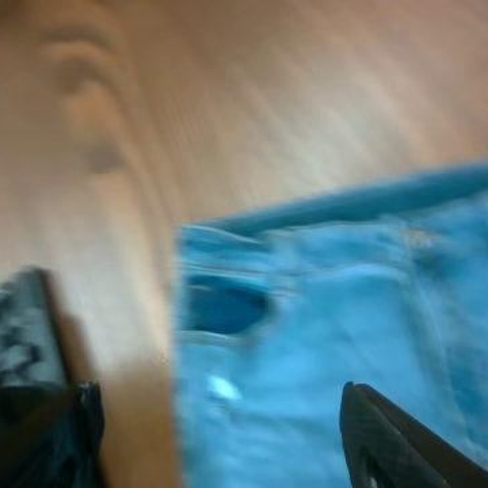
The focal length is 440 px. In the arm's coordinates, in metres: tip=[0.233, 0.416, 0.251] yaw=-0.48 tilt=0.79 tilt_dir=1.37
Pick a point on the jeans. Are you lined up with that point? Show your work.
Jeans: at (452, 286)
Where the gripper would land, going straight down: (313, 395)
Offset right in the image ≈ 0.105 m
Offset up in the image ≈ 0.077 m
Image right, in the arm's axes = (cos(yaw), sin(yaw)) = (cos(-0.48), sin(-0.48)) = (0.887, -0.462)
Image up, in the arm's axes = (-sin(yaw), cos(yaw)) = (0.462, 0.887)
Move = offset right × image right + offset up × image up = 0.105 × (0.887, -0.462) + 0.077 × (0.462, 0.887) = (0.129, 0.020) m
Goal = tip + move = (0.233, 0.416) + (0.129, 0.020) = (0.362, 0.436) m
Distance to move = √(0.129² + 0.020²) = 0.131 m
Lined up (within 0.02 m)? 0.131 ≥ 0.02, so no
